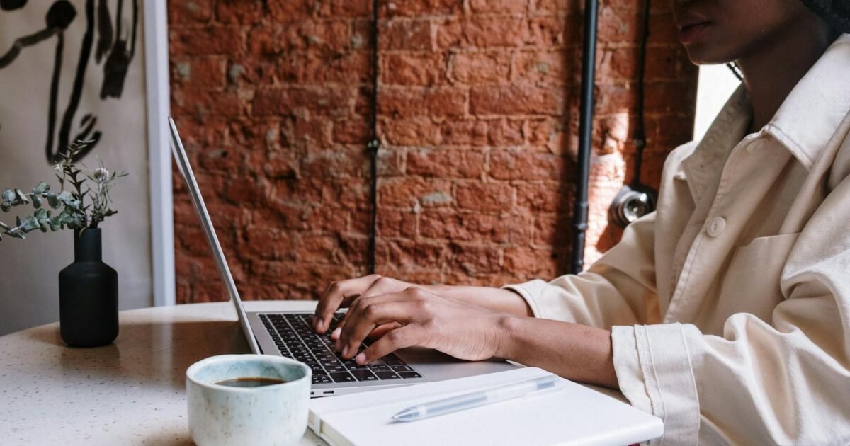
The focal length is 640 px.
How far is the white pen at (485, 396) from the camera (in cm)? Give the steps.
Edges: (390, 419), (559, 381)
Actual span across the view ≈ 15.4 cm
Span in pixels = sqrt((559 - 390)^2 + (419 - 381)^2) = 173 px
Depth = focal length * actual span / span in pixels = 640 * 15.4 / 173 = 57.0 cm
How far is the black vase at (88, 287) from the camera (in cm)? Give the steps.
Edges: (87, 227), (91, 347)
Actual span across the view ≈ 15.2 cm
Span in pixels = sqrt((91 - 87)^2 + (347 - 227)^2) = 120 px
Depth = focal length * actual span / span in pixels = 640 * 15.2 / 120 = 81.1 cm
